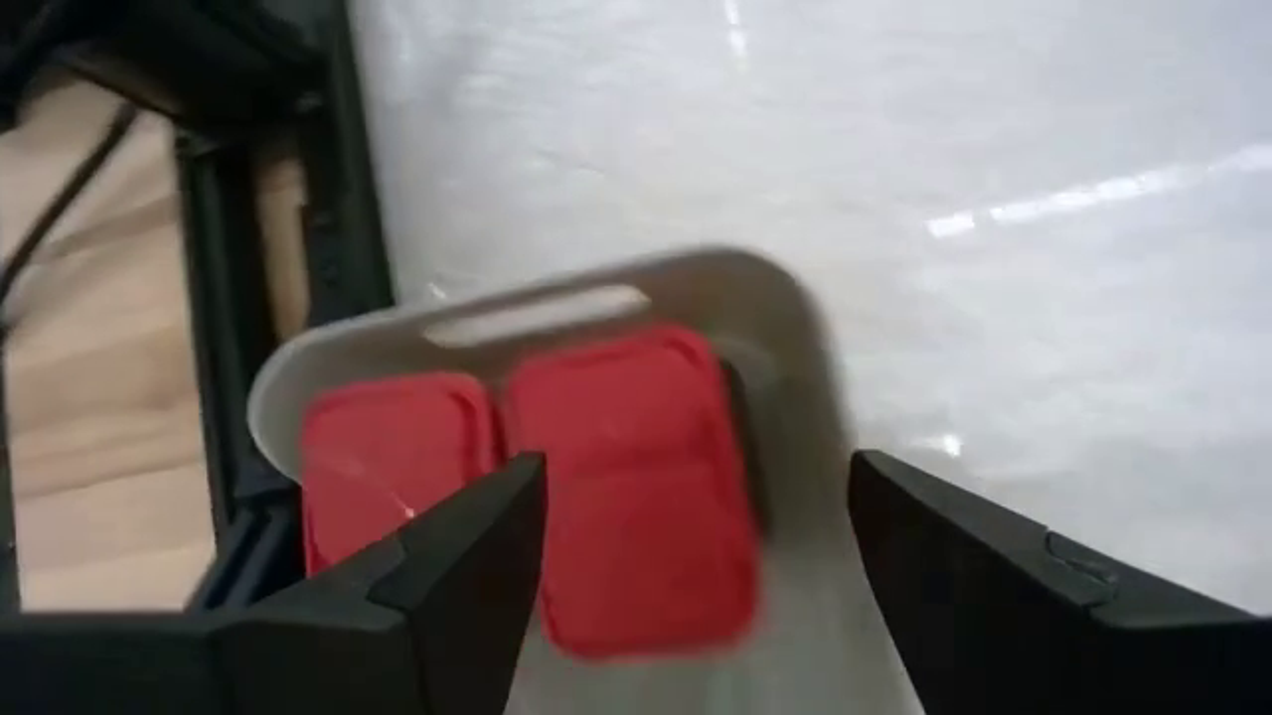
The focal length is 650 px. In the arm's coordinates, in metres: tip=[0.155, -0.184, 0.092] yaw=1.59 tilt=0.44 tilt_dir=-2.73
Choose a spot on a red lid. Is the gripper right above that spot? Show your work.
Red lid: at (617, 406)
Going straight down, the gripper lands at: (711, 462)
Error right in the image ≈ -0.020 m
Error up in the image ≈ 0.011 m
Image right, in the arm's axes = (cos(yaw), sin(yaw)) = (cos(1.59), sin(1.59)) = (-0.019, 1.000)
Image up, in the arm's axes = (-sin(yaw), cos(yaw)) = (-1.000, -0.019)
Move = error right * image right + error up * image up = -0.020 * (-0.019, 1.000) + 0.011 * (-1.000, -0.019) = (-0.011, -0.020) m
Goal = tip + move = (0.155, -0.184) + (-0.011, -0.020) = (0.144, -0.204) m
Distance to move = sqrt((-0.011)^2 + (-0.020)^2) = 0.023 m
Lined up (within 0.02 m)? 0.023 >= 0.02, so no
